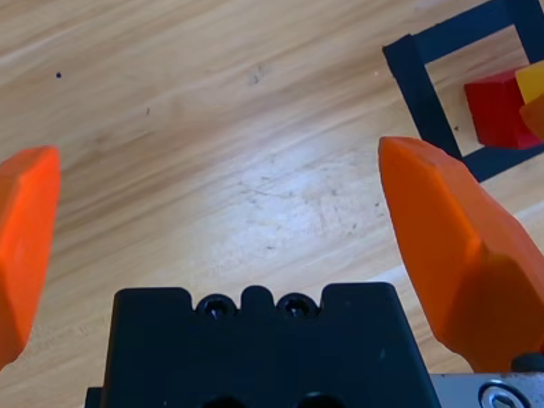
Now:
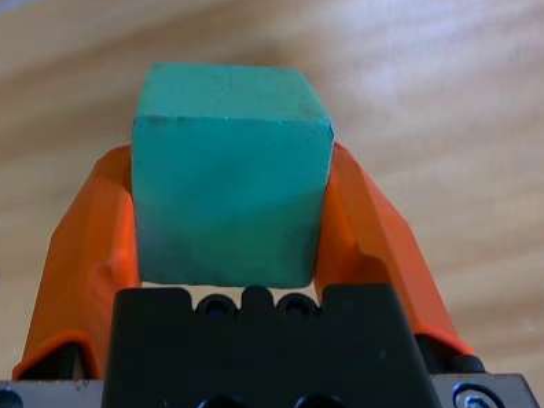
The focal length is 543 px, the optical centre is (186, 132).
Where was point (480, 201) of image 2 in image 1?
out of view
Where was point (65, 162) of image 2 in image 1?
out of view
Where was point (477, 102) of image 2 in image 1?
out of view
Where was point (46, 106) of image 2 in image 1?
out of view
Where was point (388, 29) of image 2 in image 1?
out of view
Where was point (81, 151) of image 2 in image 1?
out of view
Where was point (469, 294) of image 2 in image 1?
[338, 54]
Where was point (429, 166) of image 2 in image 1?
out of view
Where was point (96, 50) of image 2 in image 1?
out of view
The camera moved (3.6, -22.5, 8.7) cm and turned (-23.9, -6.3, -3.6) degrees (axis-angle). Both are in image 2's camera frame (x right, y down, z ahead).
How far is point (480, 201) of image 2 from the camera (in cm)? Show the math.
Same point in image 1: out of view, so can't triangulate
Depth ≈ 17.0 cm
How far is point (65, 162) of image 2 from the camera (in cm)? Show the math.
Same point in image 1: out of view, so can't triangulate
Depth ≈ 17.9 cm
